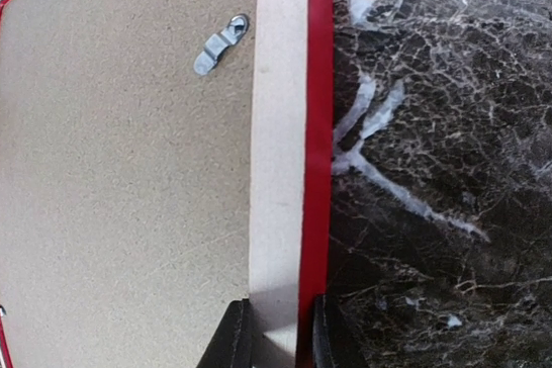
Query: In this image, how far are the gripper's fingertips from the dark marble located at (470,267)? No need to be exact.
Result: 6 centimeters
Query: how far do the fingers have to go forward to get to the small metal turn clip located at (231,36)
No need to be exact.
Result: 5 centimeters
Query: Looking at the gripper, is the small metal turn clip located at (231,36) off to its left or its right?
Result: left
Query: In the tool frame, what's the up/down move from the current aim to the small metal turn clip located at (231,36)? No need to be exact.
Result: up 7 centimeters
